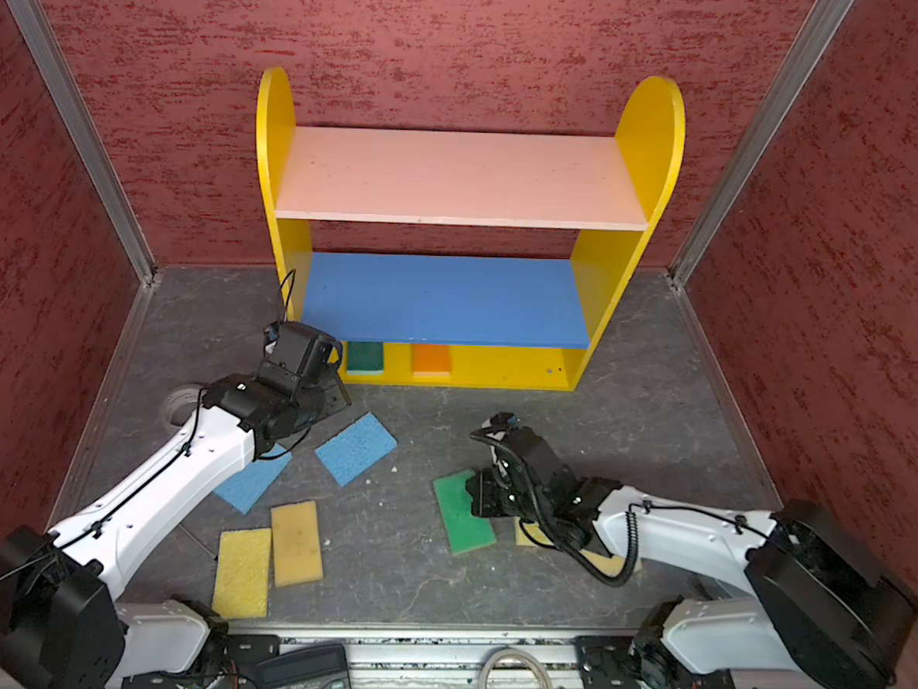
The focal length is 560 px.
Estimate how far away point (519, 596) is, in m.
0.815
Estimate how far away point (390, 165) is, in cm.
80.3
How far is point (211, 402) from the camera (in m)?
0.561
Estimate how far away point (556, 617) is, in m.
0.798
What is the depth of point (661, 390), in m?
1.043
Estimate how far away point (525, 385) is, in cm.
103.7
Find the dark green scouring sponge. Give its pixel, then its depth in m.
(365, 358), 1.056 m
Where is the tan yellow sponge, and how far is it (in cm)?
(295, 528), 85.8 cm
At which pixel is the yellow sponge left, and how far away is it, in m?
(242, 591), 0.803 m
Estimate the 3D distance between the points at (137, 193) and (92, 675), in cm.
91.7
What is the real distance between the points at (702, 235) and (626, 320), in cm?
24.8
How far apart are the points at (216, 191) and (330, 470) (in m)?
0.597
